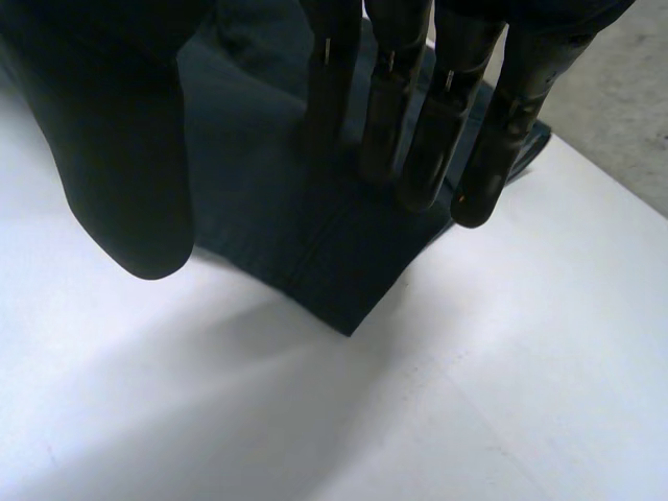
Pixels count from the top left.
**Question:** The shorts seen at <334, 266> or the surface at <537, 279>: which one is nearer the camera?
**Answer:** Looks like the shorts seen at <334, 266>.

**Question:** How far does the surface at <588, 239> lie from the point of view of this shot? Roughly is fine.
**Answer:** The surface at <588, 239> sits about 0.40 m away.

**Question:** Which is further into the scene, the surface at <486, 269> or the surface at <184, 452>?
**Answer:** The surface at <486, 269> is farther.

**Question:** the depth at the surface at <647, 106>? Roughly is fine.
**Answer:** The surface at <647, 106> sits about 0.55 m away.

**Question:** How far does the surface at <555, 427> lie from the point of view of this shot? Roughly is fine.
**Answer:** I'd estimate 0.21 m.

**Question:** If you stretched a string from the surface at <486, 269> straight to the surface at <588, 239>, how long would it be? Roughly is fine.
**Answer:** That's roughly 0.18 m.

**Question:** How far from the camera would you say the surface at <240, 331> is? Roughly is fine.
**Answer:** Close to 0.18 m.

